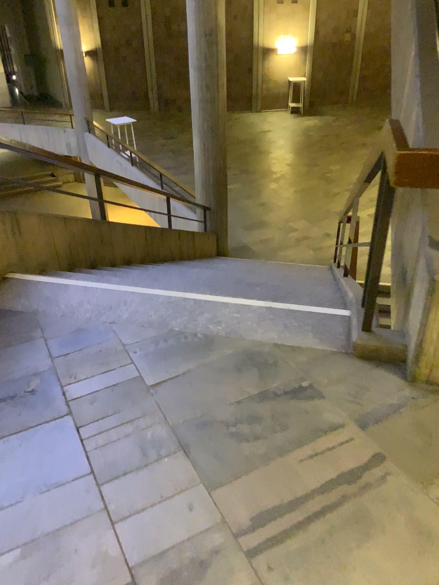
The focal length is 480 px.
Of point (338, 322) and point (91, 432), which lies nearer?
point (91, 432)

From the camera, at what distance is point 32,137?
326cm

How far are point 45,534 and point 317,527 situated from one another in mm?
806

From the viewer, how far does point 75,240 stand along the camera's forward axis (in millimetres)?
3502

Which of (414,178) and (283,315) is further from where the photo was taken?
(283,315)

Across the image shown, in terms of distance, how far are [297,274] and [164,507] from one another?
2582 mm

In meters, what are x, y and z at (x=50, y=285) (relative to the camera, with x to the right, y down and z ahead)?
(-0.93, 0.00, 2.67)

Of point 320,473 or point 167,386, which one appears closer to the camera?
point 320,473

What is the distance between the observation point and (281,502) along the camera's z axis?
4.94 ft

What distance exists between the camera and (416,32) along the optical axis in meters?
2.72

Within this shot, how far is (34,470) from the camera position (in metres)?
1.62

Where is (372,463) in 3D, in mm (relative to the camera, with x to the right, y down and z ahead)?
(517, 597, 1622)

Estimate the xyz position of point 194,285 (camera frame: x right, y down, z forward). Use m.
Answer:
(-0.15, 0.00, 3.00)

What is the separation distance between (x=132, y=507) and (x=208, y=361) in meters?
0.73

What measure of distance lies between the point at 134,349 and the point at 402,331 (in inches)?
47.3

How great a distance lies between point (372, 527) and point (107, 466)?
86 cm

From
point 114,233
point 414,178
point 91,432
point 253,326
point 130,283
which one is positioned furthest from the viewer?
point 114,233

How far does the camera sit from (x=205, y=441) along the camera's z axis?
5.63 feet

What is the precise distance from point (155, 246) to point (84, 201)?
1.13m

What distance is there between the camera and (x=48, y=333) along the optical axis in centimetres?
228

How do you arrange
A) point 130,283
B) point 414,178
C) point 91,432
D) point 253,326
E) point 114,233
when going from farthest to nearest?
1. point 114,233
2. point 130,283
3. point 253,326
4. point 91,432
5. point 414,178

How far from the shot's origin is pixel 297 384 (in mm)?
1964

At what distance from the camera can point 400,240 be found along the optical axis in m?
2.48
